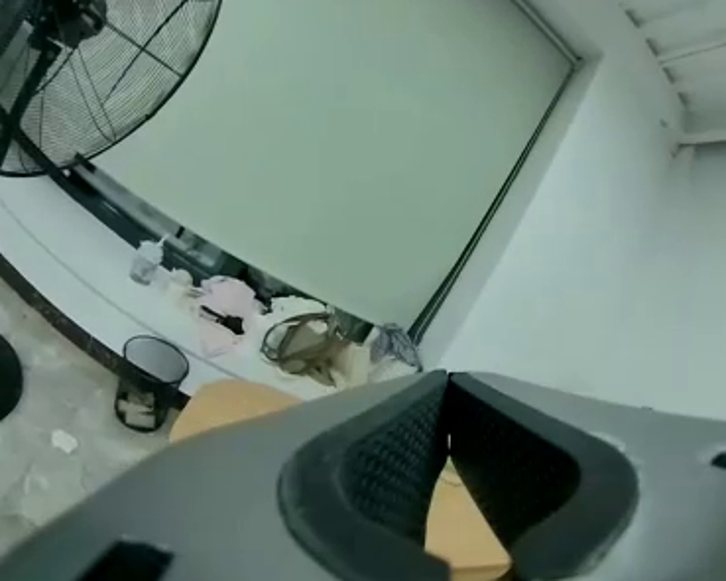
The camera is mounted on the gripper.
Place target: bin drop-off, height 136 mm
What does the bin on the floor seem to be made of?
It seems to be made of dark wire mesh.
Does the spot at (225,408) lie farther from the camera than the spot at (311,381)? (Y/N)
N
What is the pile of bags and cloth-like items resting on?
On the white window ledge.
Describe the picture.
A tilted view past a gripper's dark jaws shows a room with a pale window blind, a large black fan, a cluttered white ledge and a mesh bin on the floor.
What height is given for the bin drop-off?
The height given is 136 mm.
